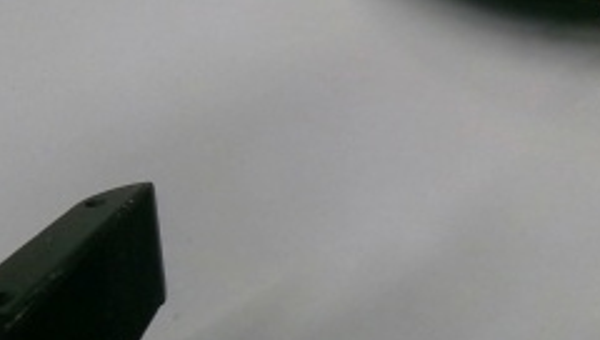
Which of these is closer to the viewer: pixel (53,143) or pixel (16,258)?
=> pixel (16,258)
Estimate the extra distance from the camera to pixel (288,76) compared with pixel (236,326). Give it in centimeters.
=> roughly 4.4 centimeters
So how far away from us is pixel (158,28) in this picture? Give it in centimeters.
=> roughly 18.8 centimeters
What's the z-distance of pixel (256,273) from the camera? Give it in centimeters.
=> roughly 13.8 centimeters
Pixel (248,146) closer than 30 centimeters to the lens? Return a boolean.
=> true
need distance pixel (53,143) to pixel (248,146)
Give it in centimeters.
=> roughly 5.5 centimeters
